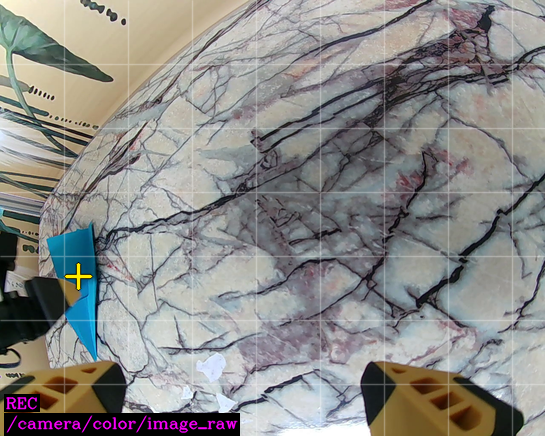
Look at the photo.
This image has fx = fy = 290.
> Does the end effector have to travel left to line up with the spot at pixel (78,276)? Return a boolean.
true
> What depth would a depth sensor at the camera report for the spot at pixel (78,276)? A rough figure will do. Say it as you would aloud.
thirty-five centimetres
